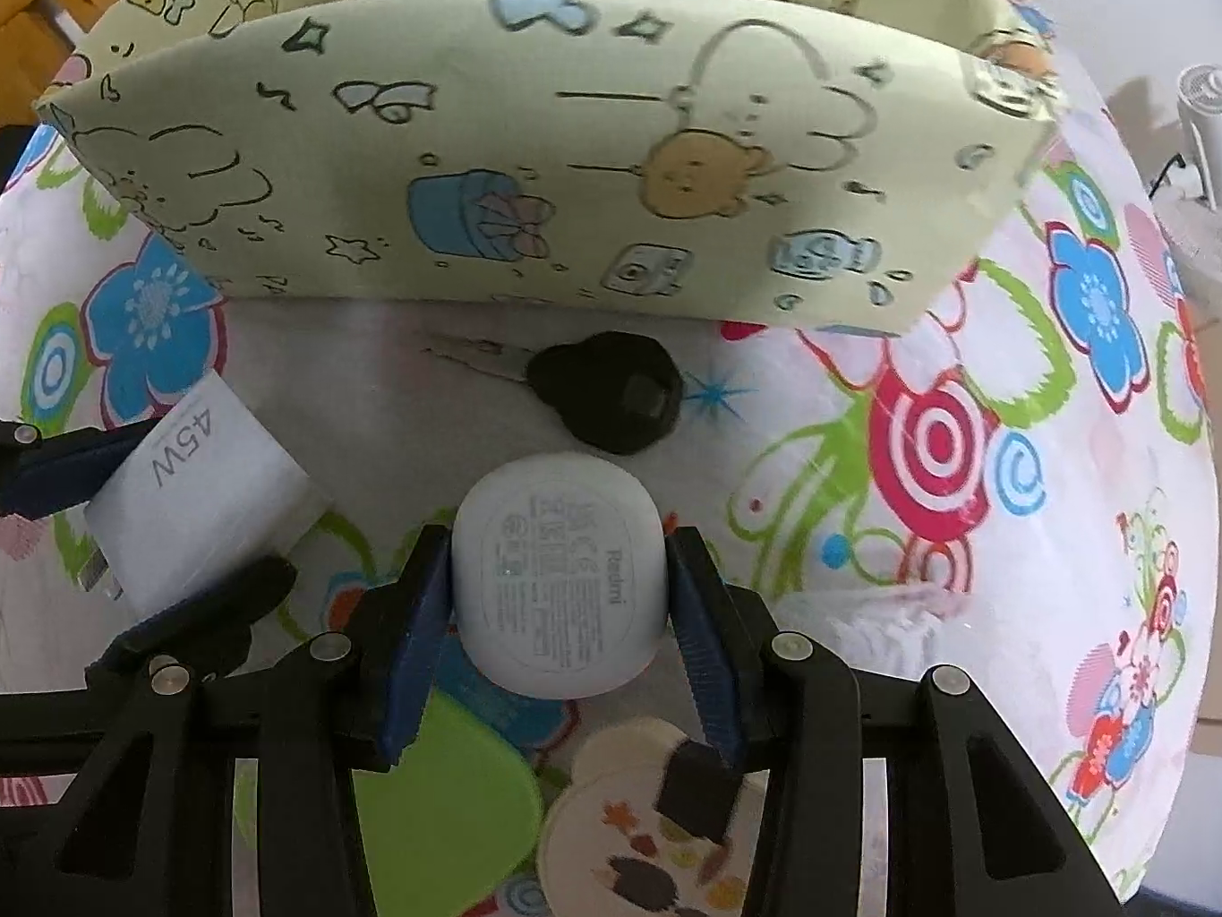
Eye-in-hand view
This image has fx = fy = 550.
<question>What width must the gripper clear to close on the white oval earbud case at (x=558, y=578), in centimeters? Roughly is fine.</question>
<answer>4 centimeters</answer>
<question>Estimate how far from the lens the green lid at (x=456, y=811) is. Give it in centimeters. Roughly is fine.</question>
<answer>11 centimeters</answer>
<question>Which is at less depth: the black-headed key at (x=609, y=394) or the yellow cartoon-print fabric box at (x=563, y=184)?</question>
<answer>the yellow cartoon-print fabric box</answer>
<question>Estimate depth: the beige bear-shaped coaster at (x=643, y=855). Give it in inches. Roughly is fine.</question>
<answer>4 inches</answer>
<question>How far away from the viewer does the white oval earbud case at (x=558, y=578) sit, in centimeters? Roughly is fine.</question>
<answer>10 centimeters</answer>
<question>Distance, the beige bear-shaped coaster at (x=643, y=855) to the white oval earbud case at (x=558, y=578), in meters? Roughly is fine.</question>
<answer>0.07 meters</answer>
